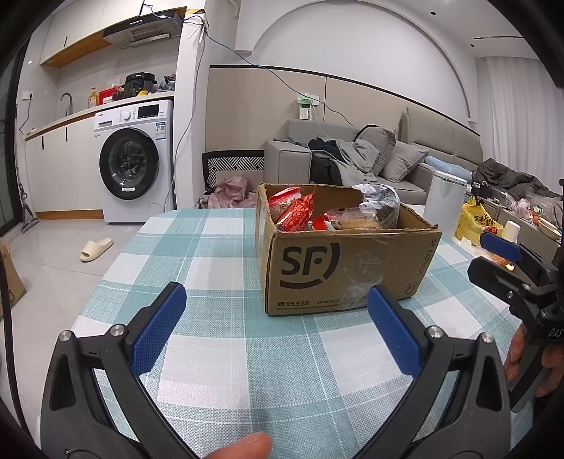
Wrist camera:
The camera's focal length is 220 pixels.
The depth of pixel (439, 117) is 7 ft.
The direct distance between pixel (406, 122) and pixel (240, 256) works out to 9 ft.
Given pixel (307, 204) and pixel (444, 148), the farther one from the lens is pixel (444, 148).
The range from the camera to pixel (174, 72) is 5 ft.
